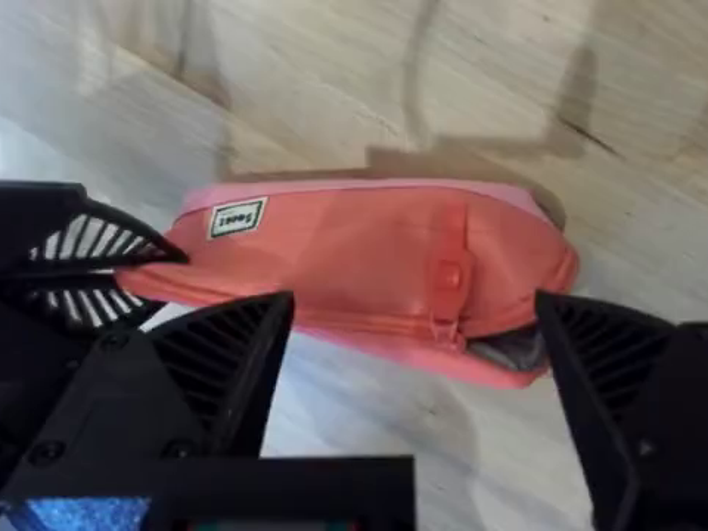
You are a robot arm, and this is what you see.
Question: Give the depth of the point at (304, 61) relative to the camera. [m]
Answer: Estimated at 0.28 metres.

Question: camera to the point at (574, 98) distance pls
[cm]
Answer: Its depth is about 24 centimetres.

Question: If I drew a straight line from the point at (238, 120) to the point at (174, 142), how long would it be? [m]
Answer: Roughly 0.05 metres in a straight line.

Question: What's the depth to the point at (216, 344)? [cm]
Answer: It's 16 centimetres away.

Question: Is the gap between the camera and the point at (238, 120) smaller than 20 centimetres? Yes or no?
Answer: No.

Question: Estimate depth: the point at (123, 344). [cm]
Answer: Somewhere near 14 centimetres.

